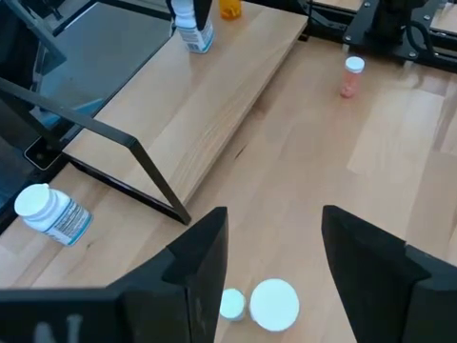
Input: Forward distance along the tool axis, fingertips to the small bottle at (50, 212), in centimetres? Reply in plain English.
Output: The axial distance from the jaws to the small bottle at (50, 212) is 21.1 centimetres.
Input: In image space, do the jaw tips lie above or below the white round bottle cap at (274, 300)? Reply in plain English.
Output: The jaw tips appear above the white round bottle cap at (274, 300) in the image.
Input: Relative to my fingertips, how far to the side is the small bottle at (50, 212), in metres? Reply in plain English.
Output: Lining my fingers up with the small bottle at (50, 212) takes a sideways move of 0.237 metres to the left.
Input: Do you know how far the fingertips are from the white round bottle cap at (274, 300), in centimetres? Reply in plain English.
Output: The separation between the fingertips and the white round bottle cap at (274, 300) measures 20.3 centimetres.
